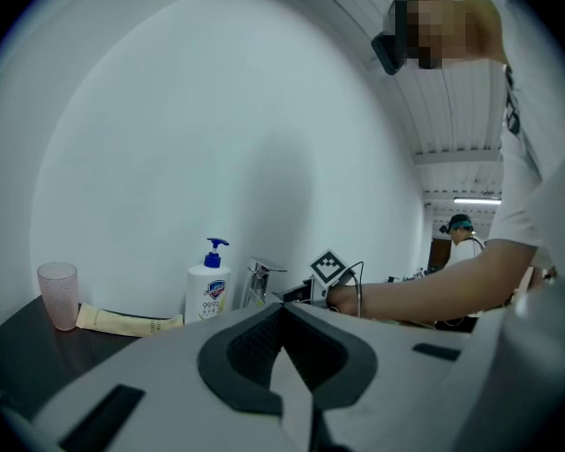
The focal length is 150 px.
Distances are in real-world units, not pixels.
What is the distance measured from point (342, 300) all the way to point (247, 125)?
1.532ft

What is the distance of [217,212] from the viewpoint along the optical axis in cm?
32.1

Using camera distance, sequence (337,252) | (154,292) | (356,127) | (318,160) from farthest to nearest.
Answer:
(356,127), (337,252), (318,160), (154,292)

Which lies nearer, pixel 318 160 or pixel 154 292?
pixel 154 292

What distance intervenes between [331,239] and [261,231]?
1.001ft

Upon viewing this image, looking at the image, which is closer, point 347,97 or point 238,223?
point 238,223

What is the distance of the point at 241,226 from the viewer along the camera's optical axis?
1.173 feet

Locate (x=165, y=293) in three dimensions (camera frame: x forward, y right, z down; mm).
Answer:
(257, -259, 149)

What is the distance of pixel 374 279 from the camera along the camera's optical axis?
0.886 metres

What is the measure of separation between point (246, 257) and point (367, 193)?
0.709 meters

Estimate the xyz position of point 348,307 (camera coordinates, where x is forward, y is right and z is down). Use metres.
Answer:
(0.240, 0.124, 0.150)

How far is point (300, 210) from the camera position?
18.17 inches

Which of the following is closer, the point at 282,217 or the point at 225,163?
the point at 225,163

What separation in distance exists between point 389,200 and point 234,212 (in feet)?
3.691

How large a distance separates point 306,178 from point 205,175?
309mm

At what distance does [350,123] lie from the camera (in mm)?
635

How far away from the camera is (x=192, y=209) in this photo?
11.38 inches

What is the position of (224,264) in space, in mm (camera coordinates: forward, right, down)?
(338, -140, 93)

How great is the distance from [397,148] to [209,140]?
166.6 centimetres

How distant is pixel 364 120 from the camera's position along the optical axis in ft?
2.404

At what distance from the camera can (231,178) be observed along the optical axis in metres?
0.335

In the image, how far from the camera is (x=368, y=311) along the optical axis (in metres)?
0.226

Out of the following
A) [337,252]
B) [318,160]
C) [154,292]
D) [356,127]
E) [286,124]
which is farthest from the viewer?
[356,127]
